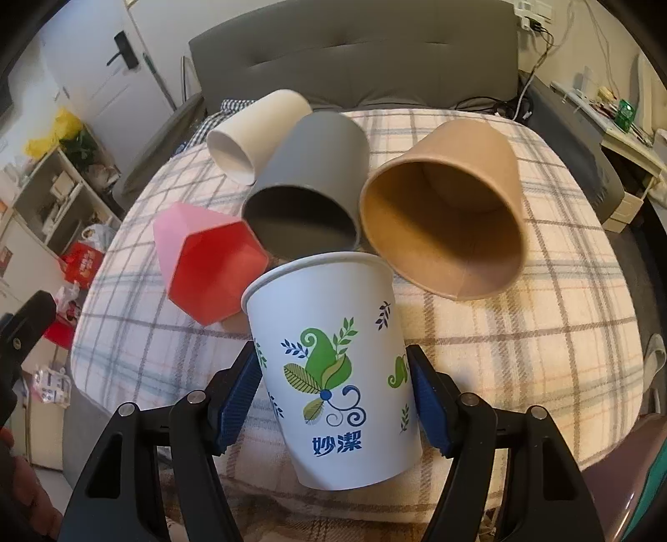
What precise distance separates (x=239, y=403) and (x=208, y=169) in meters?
0.30

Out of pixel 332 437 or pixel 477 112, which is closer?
pixel 332 437

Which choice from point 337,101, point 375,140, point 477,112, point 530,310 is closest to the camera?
point 530,310

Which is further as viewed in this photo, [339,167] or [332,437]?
[339,167]

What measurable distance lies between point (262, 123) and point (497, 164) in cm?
19.9

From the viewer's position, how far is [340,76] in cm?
63.7

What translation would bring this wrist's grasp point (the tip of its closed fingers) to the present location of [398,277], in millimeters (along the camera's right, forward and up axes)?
(39, 29, 38)

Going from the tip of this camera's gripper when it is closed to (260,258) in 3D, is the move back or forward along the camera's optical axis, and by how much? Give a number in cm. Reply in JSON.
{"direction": "forward", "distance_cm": 3.0}

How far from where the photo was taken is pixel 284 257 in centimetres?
17.7

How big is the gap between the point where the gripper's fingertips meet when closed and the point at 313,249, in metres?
0.08

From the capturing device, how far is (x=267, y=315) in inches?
3.48

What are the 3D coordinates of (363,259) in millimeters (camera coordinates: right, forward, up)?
(11, 92, 7)

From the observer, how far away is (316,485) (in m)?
0.07

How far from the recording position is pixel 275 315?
0.09m

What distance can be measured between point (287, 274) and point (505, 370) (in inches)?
5.02

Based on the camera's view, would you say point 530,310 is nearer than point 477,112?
Yes

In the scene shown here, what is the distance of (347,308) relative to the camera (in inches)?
3.28

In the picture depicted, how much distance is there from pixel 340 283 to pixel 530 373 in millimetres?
126

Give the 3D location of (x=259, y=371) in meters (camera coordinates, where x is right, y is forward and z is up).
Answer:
(-0.032, 0.101, -0.039)

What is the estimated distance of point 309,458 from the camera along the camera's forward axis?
0.244 feet

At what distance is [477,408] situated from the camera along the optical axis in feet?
0.22

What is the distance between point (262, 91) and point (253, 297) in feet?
3.11

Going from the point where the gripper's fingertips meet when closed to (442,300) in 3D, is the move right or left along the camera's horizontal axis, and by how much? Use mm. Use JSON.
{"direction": "right", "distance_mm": 64}

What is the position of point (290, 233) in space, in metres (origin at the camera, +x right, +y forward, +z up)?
(-0.031, 0.182, 0.034)

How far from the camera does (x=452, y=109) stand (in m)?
0.62

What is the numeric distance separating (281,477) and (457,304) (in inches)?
5.59

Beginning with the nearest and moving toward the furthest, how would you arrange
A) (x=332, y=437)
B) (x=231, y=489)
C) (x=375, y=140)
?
(x=332, y=437) → (x=231, y=489) → (x=375, y=140)
